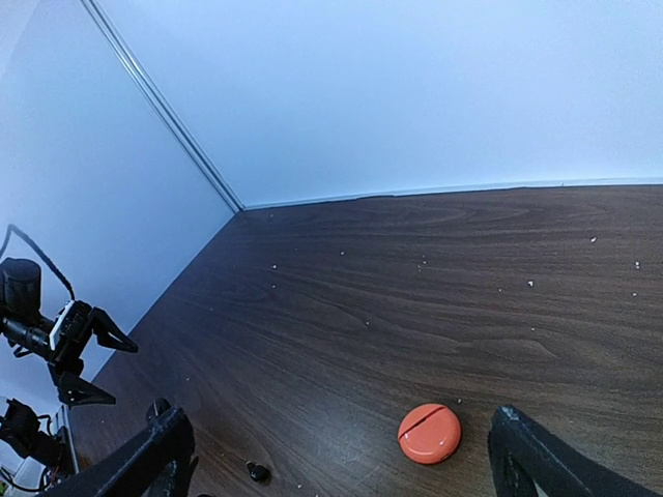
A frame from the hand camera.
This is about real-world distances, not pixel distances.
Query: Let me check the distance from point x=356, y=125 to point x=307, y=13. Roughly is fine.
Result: 8 inches
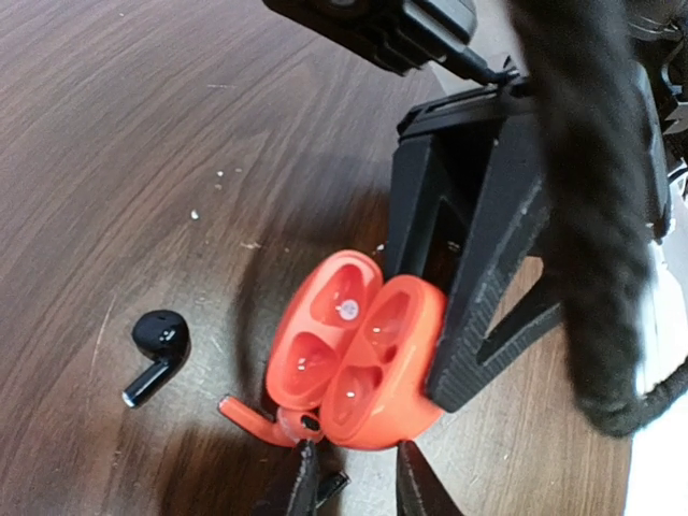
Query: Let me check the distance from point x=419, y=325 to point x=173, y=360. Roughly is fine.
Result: 3 inches
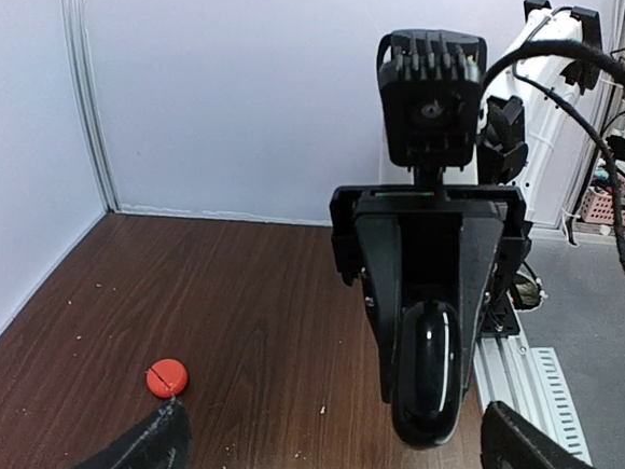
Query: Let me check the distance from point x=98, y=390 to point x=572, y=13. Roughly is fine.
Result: 28 inches
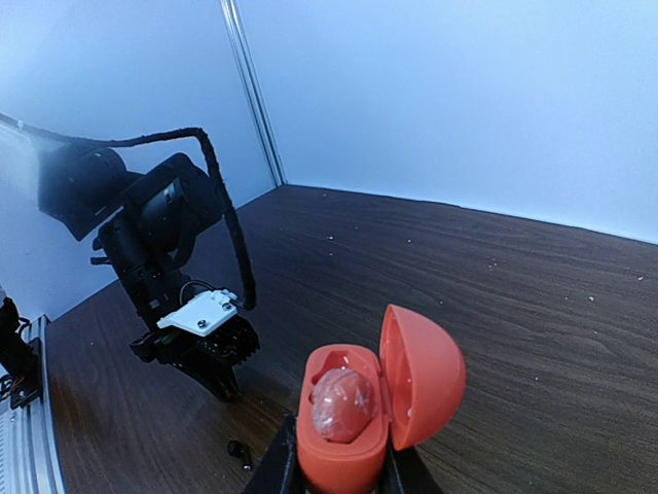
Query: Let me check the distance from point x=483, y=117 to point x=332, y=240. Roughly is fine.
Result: 13 inches
